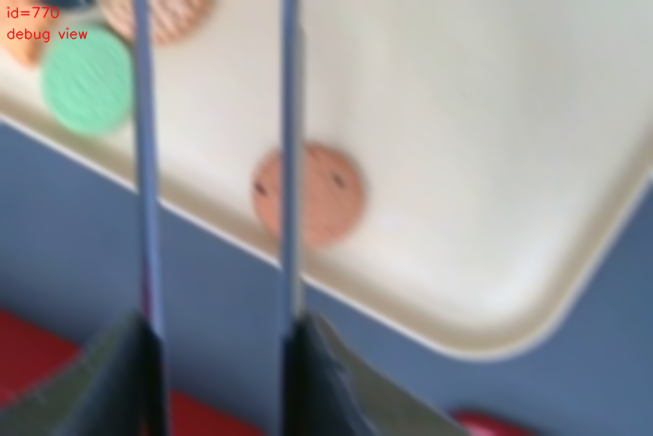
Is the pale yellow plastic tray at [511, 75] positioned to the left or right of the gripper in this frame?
Right.
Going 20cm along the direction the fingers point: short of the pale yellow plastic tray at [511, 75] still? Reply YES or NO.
NO.
